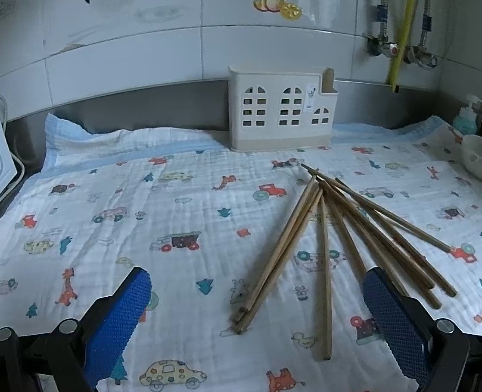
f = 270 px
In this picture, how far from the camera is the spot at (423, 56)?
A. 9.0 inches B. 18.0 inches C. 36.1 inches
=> B
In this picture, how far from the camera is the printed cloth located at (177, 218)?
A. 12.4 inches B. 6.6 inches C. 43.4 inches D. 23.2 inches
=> A
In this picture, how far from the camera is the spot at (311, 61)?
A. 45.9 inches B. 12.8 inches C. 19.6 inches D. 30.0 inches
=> C
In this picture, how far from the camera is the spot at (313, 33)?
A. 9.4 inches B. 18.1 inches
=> B
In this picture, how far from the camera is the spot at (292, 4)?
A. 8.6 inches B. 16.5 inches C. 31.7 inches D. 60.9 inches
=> B
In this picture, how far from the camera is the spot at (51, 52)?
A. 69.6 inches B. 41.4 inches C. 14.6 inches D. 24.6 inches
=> C
